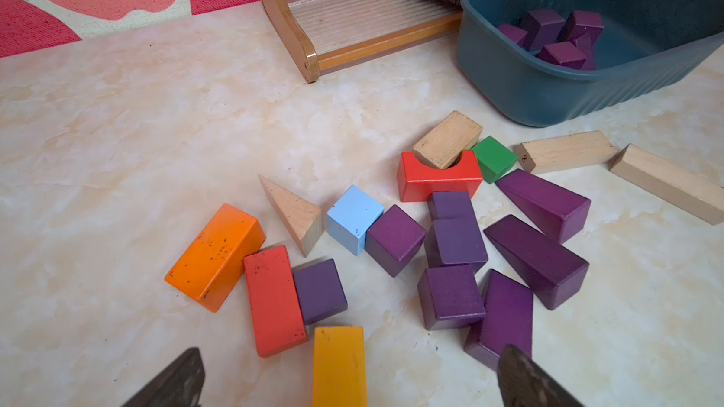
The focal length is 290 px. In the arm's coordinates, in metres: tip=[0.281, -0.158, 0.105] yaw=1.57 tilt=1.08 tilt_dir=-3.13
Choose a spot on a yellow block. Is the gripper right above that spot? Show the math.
Yellow block: pixel (339, 397)
Spot straight below the gripper: (349, 379)
Gap right in the picture ≈ -0.006 m
Gap up in the picture ≈ -0.008 m
Picture right, in the arm's axes = (cos(yaw), sin(yaw)) = (cos(1.57), sin(1.57)) = (0.001, 1.000)
Picture up, in the arm's axes = (-sin(yaw), cos(yaw)) = (-1.000, 0.001)
Move = gap right × picture right + gap up × picture up = -0.006 × (0.001, 1.000) + (-0.008) × (-1.000, 0.001) = (0.008, -0.006) m
New position = tip + move = (0.281, -0.158) + (0.008, -0.006) = (0.289, -0.164) m
Distance to move = √(0.008² + (-0.006)²) = 0.010 m
Lined up (within 0.02 m)? 0.010 < 0.02, so yes
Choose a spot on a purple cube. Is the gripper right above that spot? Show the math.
Purple cube: pixel (506, 327)
Spot straight below the gripper: (349, 379)
Gap right in the picture ≈ 0.093 m
Gap up in the picture ≈ 0.025 m
Picture right, in the arm's axes = (cos(yaw), sin(yaw)) = (cos(1.57), sin(1.57)) = (0.001, 1.000)
Picture up, in the arm's axes = (-sin(yaw), cos(yaw)) = (-1.000, 0.001)
Move = gap right × picture right + gap up × picture up = 0.093 × (0.001, 1.000) + 0.025 × (-1.000, 0.001) = (-0.025, 0.093) m
New position = tip + move = (0.281, -0.158) + (-0.025, 0.093) = (0.256, -0.065) m
Distance to move = √((-0.025)² + 0.093²) = 0.096 m
Lined up (within 0.02 m)? 0.096 ≥ 0.02, so no
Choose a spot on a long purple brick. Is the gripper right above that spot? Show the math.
Long purple brick: pixel (549, 267)
Spot straight below the gripper: (349, 379)
Gap right in the picture ≈ 0.131 m
Gap up in the picture ≈ 0.058 m
Picture right, in the arm's axes = (cos(yaw), sin(yaw)) = (cos(1.57), sin(1.57)) = (0.001, 1.000)
Picture up, in the arm's axes = (-sin(yaw), cos(yaw)) = (-1.000, 0.001)
Move = gap right × picture right + gap up × picture up = 0.131 × (0.001, 1.000) + 0.058 × (-1.000, 0.001) = (-0.058, 0.131) m
New position = tip + move = (0.281, -0.158) + (-0.058, 0.131) = (0.223, -0.027) m
Distance to move = √((-0.058)² + 0.131²) = 0.143 m
Lined up (within 0.02 m)? 0.143 ≥ 0.02, so no
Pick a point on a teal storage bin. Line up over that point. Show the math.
Teal storage bin: pixel (670, 17)
Spot straight below the gripper: (349, 379)
Gap right in the picture ≈ 0.331 m
Gap up in the picture ≈ 0.295 m
Picture right, in the arm's axes = (cos(yaw), sin(yaw)) = (cos(1.57), sin(1.57)) = (0.001, 1.000)
Picture up, in the arm's axes = (-sin(yaw), cos(yaw)) = (-1.000, 0.001)
Move = gap right × picture right + gap up × picture up = 0.331 × (0.001, 1.000) + 0.295 × (-1.000, 0.001) = (-0.295, 0.331) m
New position = tip + move = (0.281, -0.158) + (-0.295, 0.331) = (-0.014, 0.173) m
Distance to move = √((-0.295)² + 0.331²) = 0.443 m
Lined up already (within 0.02 m)? 0.443 ≥ 0.02, so no
